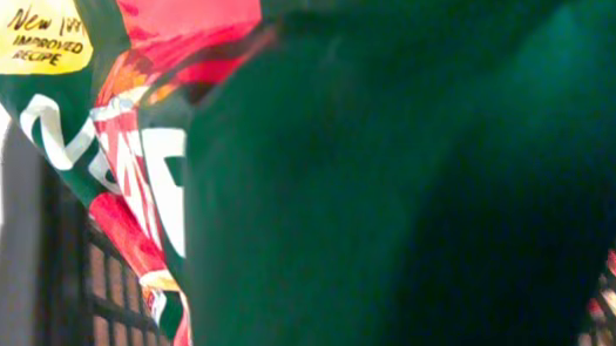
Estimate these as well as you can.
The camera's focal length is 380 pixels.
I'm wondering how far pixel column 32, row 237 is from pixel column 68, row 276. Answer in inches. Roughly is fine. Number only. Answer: 1
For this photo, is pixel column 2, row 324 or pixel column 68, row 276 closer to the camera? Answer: pixel column 2, row 324
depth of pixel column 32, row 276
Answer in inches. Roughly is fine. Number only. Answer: 6
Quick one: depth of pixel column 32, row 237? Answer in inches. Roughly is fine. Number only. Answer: 7
